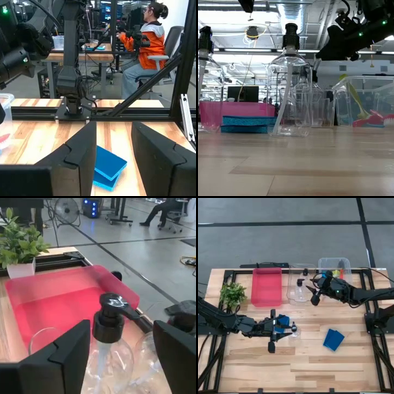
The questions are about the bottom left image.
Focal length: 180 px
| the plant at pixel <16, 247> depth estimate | 42.8 centimetres |
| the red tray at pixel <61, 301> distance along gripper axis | 33.5 centimetres |
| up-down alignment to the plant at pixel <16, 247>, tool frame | 1.7 centimetres up |
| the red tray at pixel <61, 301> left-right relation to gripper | Left |
